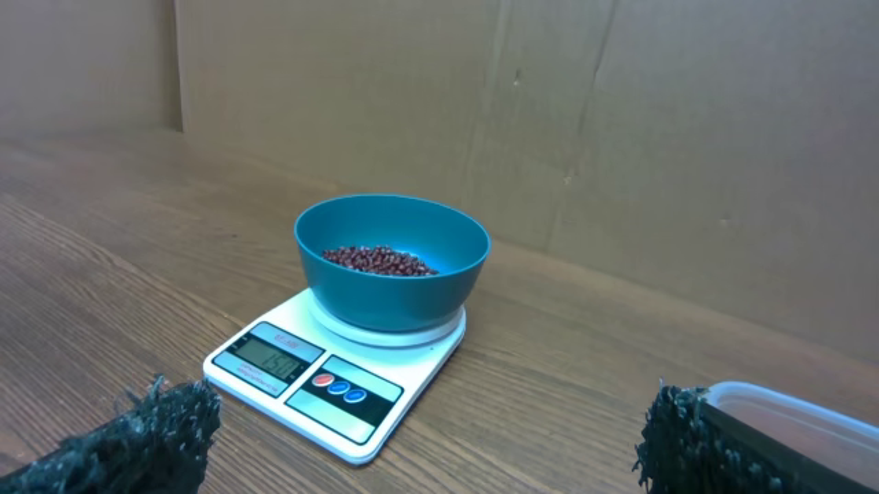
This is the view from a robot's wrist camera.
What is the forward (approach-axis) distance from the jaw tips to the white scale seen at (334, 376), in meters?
0.191m.
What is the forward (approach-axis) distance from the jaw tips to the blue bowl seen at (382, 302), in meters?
0.208m.
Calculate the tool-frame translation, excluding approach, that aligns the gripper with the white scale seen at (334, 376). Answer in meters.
0.078m left / 0.158m down.
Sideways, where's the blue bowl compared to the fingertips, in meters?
0.040m left.
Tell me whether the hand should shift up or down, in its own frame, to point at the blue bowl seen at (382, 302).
Down.
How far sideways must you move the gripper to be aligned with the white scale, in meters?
0.078m left.
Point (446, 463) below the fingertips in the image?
Yes.
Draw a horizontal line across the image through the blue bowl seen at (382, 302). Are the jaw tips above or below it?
Below.
